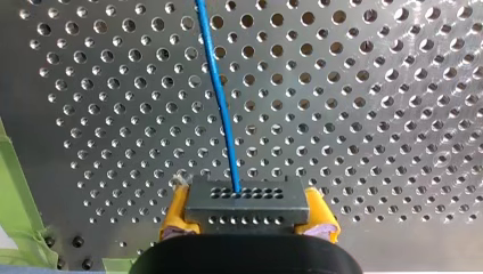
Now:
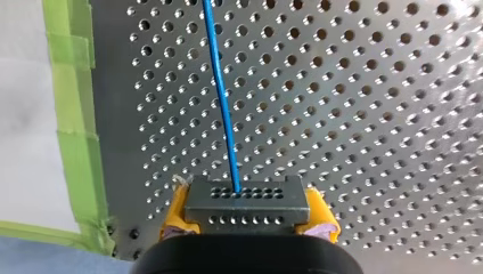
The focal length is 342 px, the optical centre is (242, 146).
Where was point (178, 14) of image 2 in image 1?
out of view
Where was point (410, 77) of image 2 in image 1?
[352, 26]
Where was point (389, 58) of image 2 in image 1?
[326, 7]
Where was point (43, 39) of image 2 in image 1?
out of view
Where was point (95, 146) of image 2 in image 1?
[9, 151]
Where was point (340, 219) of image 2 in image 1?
hidden
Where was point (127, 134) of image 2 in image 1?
[43, 131]
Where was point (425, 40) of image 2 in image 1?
out of view
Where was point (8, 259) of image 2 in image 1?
out of view
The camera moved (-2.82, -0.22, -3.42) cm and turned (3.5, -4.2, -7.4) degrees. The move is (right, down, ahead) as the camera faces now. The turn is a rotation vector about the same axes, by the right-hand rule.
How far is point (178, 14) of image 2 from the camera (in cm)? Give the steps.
In image 1: out of view, so can't triangulate
Estimated depth ≈ 26.5 cm
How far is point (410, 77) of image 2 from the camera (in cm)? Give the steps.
In image 1: (352, 26)
Lens distortion: small
With the camera's turn undone = (352, 26) rotated by (-3.5, 4.2, 7.4) degrees = (392, 63)
Shift in x = 392 − 410 = -18 px
Pixels from centre = 392 − 242 = 150 px
Depth = (focal length × move right − pixels from centre × move ahead) / shift = (342 × (-2.82) − 150 × (-3.42)) / (-18) = (-964.44 − (-513)) / (-18) = -451.44 / (-18) = 25.1 cm
